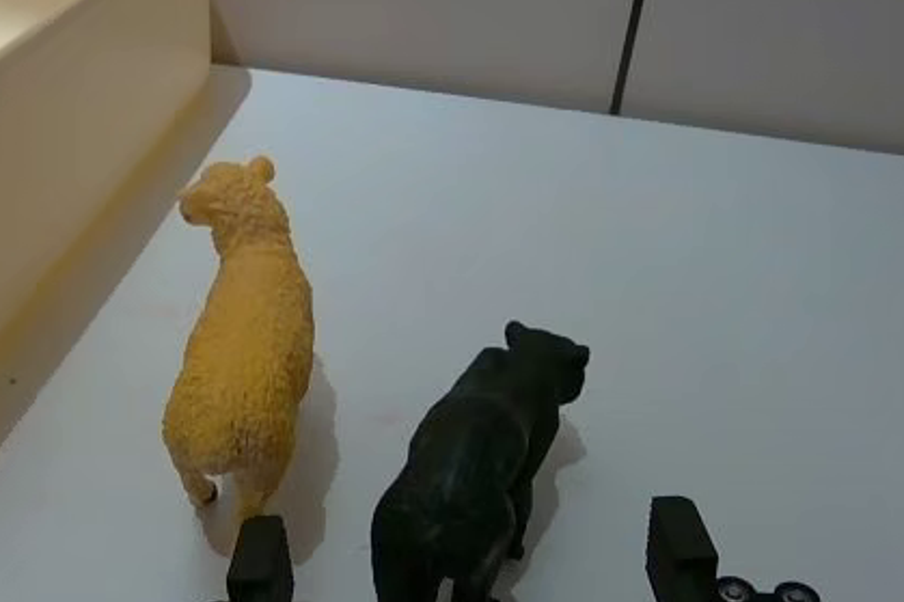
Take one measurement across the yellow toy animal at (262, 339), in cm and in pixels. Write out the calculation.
Real span ≈ 2.6 cm
Edges: (193, 334), (311, 343)
Span in pixels = sqrt((311 - 193)^2 + (343 - 334)^2) = 118 px
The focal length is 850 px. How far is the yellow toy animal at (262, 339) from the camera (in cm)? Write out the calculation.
Depth = focal length * real span / span in pixels = 850 * 2.6 / 118 = 18.7 cm
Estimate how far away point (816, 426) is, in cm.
25.2
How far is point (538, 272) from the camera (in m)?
0.301
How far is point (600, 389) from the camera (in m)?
0.258
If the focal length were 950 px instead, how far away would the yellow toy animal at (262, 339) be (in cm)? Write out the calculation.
Depth = focal length * real span / span in pixels = 950 * 2.6 / 118 = 20.9 cm
